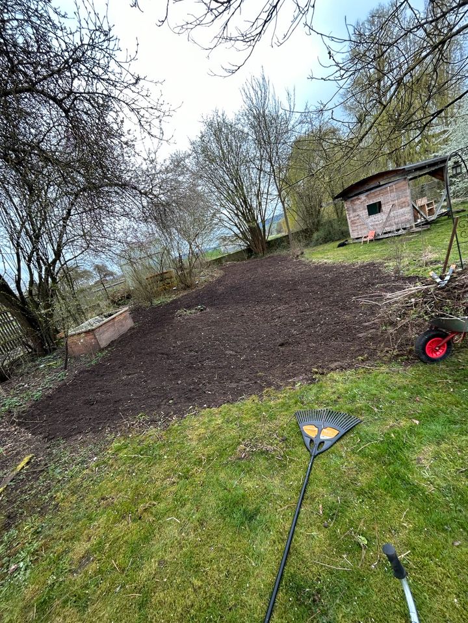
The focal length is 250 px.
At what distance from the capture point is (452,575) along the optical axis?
1186 millimetres

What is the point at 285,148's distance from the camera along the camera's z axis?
14.2 meters

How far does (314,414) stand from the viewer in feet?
7.65

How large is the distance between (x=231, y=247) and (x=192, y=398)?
17658 mm

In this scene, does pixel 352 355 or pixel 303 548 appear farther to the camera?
pixel 352 355

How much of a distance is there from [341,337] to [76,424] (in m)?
3.87

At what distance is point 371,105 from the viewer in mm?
2373

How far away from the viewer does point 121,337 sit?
6730 millimetres

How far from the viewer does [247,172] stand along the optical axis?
16.4 meters

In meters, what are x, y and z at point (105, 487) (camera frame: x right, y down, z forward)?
(-1.15, 1.58, 2.19)

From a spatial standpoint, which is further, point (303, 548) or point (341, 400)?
point (341, 400)

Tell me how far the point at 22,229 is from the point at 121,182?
3.17m

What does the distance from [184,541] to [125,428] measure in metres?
1.61

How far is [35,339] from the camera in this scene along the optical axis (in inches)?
261

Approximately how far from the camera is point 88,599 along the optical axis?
4.79 feet

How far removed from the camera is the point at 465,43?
2490 millimetres

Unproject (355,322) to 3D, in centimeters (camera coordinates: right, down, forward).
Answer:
(195, 18, 392)

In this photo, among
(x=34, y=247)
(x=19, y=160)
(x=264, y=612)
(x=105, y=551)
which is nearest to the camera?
(x=264, y=612)

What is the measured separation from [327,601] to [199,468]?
121 cm

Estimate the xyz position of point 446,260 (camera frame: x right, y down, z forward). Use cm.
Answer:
(242, -58, 279)

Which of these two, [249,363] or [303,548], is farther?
[249,363]

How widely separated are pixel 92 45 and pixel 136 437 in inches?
191

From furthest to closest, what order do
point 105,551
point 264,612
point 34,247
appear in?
point 34,247
point 105,551
point 264,612
